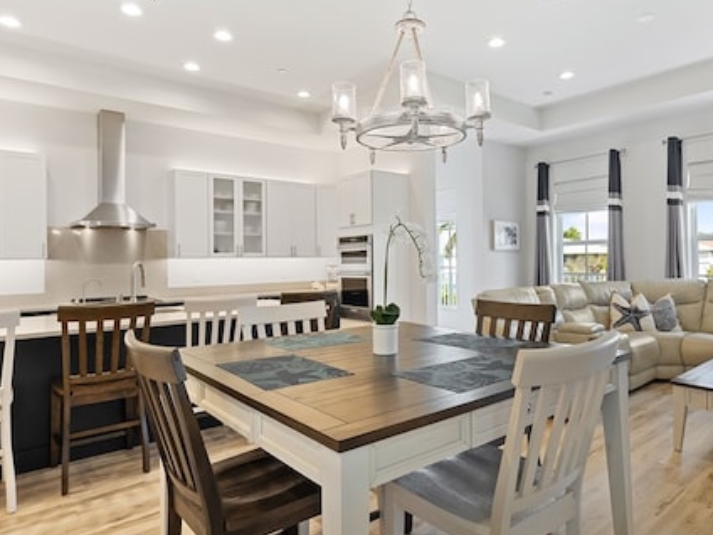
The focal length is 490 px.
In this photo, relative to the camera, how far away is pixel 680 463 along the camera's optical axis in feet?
9.20

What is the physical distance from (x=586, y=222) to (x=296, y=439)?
632cm

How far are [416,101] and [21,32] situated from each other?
141 inches

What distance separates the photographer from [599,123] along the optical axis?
5.72 meters

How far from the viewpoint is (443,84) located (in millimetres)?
4934

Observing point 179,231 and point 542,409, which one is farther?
point 179,231

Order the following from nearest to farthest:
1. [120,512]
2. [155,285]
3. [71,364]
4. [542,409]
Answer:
[542,409], [120,512], [71,364], [155,285]

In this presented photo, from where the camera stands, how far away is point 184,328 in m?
3.65

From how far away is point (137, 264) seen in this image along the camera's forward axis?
5462 millimetres

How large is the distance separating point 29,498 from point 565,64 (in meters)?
5.27

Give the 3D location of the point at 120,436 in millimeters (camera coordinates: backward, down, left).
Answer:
(-3413, 1119, 1549)

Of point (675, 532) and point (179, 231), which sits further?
point (179, 231)

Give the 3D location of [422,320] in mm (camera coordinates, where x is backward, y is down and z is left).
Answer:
(-5254, 575, -739)

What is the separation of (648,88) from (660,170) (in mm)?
1105

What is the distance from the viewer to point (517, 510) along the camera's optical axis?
1311mm

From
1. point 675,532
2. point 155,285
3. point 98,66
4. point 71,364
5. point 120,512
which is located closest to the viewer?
point 675,532

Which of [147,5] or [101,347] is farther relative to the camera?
[147,5]

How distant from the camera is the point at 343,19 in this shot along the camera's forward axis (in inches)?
147

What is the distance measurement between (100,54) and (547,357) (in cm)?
477

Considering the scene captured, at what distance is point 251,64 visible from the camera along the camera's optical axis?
467 centimetres

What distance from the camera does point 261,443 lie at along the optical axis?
147 centimetres

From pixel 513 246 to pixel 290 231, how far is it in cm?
317

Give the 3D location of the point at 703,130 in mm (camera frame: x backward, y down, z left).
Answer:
(-5235, -1588, -4025)
